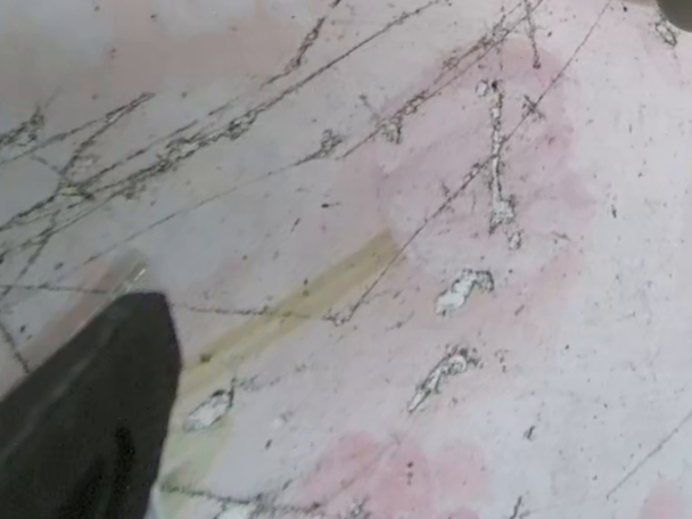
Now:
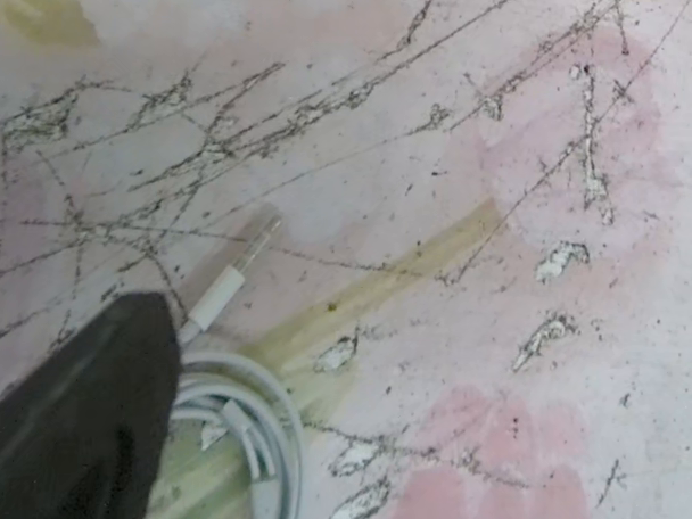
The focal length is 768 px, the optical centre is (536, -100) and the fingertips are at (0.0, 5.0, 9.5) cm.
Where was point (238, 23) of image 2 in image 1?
[101, 50]
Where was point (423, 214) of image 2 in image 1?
[311, 250]
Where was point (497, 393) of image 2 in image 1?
[391, 437]
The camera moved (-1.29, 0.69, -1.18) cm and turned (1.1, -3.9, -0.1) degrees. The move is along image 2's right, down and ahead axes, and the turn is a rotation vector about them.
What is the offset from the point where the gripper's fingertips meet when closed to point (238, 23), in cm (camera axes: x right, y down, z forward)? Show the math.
In image 1: (101, 50)
Lens distortion: small
Corrected for the turn = (101, 50) rotated by (-1.1, 3.9, 0.1) degrees = (166, 59)
Disparity in x = 166 − 238 = -72 px
Pixels from centre = 166 − 536 = -370 px
Depth = (focal length × move right − pixels from centre × move ahead) ÷ disparity = (768 × (-1.29) − (-370) × (-1.18)) ÷ (-72) = (-990.72 − 436.6) ÷ (-72) = -1427.32 ÷ (-72) = 19.8 cm
Right of the camera ≈ -7.7 cm
Down from the camera ≈ 3.0 cm
From the fingertips = (right, down, depth) − fingertips = (-7.7, 3.0, 19.8) − (0.0, 5.0, 9.5) = (-7.7, -2.0, 10.3) cm
Would the fingertips close on that exact spot? no
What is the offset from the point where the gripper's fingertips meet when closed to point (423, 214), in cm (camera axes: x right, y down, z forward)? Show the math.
In image 1: (311, 250)
Lens distortion: small
Corrected for the turn = (311, 250) rotated by (-1.1, 3.9, 0.1) degrees = (364, 261)
Disparity in x = 364 − 423 = -59 px
Pixels from centre = 364 − 536 = -172 px
Depth = (focal length × move right − pixels from centre × move ahead) ÷ disparity = (768 × (-1.29) − (-172) × (-1.18)) ÷ (-59) = (-990.72 − 202.96) ÷ (-59) = -1193.68 ÷ (-59) = 20.2 cm
Right of the camera ≈ -3.0 cm
Down from the camera ≈ 7.7 cm
From the fingertips = (right, down, depth) − fingertips = (-3.0, 7.7, 20.2) − (0.0, 5.0, 9.5) = (-3.0, 2.7, 10.7) cm
Would the fingertips close on that exact spot? no
